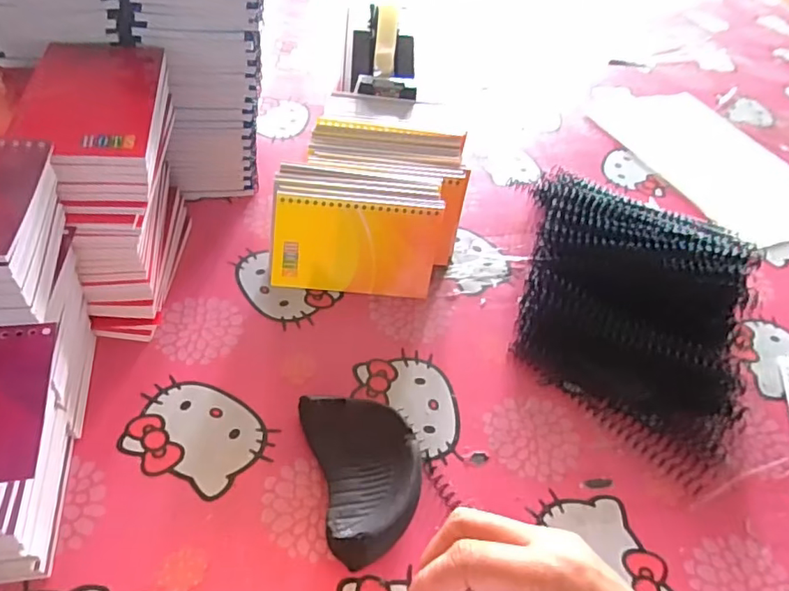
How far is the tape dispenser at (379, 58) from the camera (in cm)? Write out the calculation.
Opposite edges: (383, 4), (383, 97)
Actual size ≈ 9.3 cm
Size in pixels = 97 - 4 = 93 px
Focal length ≈ 550 px
Distance = focal length * actual size / size in pixels = 550 * 9.3 / 93 = 55.0 cm
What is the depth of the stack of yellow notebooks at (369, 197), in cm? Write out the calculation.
Opposite edges: (272, 205), (463, 205)
Actual size ≈ 16.3 cm
Size in pixels = 463 - 272 = 191 px
Distance = focal length * actual size / size in pixels = 550 * 16.3 / 191 = 46.9 cm
